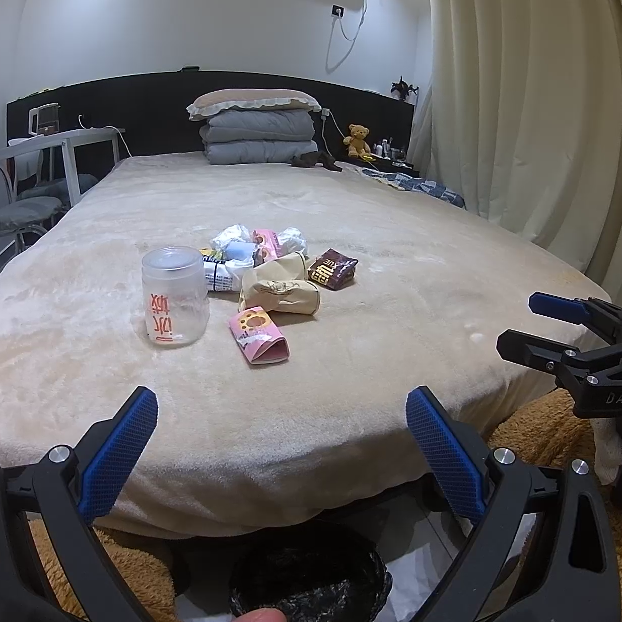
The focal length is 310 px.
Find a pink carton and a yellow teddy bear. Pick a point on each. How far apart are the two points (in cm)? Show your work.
Pink carton: at (258, 336), depth ≈ 27.4 cm
Yellow teddy bear: at (356, 147), depth ≈ 200.8 cm
Gap across the image ≈ 128.0 cm
Depth gap = 200.8 - 27.4 = 173.4 cm
Total distance = √(gap across the image² + depth gap²) = √(128.0² + 173.4²) = 215.5 cm
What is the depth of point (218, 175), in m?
1.094
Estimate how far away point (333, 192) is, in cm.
86.5
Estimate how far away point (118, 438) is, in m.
0.079
